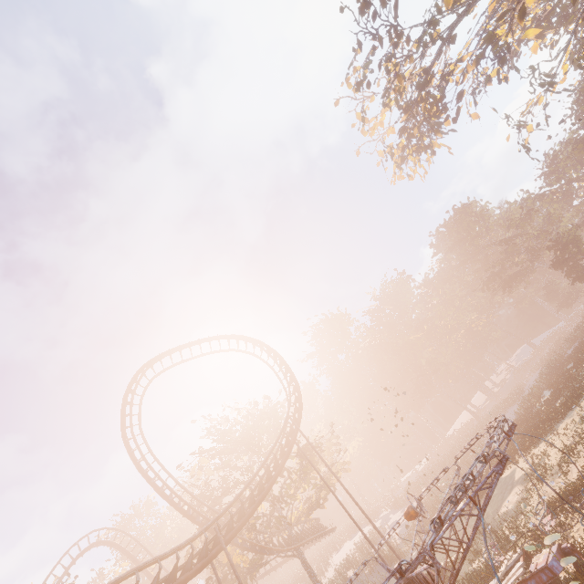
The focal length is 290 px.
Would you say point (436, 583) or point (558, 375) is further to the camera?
point (558, 375)

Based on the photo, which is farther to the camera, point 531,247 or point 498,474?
point 531,247

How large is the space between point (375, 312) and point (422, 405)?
22.7m

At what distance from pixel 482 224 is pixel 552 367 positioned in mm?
27603

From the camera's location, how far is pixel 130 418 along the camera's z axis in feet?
70.3

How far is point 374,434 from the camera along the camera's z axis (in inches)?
2549

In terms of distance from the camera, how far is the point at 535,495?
15.0m

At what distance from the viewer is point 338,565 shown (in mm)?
37250

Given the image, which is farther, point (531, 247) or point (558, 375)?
point (531, 247)

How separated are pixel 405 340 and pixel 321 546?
1790 inches

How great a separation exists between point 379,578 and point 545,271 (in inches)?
2684

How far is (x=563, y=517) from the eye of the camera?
11812 millimetres

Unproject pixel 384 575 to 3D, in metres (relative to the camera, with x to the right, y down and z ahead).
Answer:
(8.14, 24.89, 25.66)

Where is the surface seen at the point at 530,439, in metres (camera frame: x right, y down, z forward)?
(16.71, 10.32, 20.45)

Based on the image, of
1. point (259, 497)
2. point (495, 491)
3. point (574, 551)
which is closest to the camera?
point (574, 551)

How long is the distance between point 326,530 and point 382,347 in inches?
1689

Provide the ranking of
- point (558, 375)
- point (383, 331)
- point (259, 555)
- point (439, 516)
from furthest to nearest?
point (383, 331) > point (558, 375) > point (259, 555) > point (439, 516)

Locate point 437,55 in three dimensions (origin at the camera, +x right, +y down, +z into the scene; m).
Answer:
(11.01, -17.92, 22.09)

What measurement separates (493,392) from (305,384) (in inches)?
1566

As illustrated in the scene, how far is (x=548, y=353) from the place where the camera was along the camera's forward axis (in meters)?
53.1

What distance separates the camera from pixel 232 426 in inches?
1126

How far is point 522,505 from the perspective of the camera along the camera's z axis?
7.88 m

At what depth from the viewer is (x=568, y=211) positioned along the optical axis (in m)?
54.5
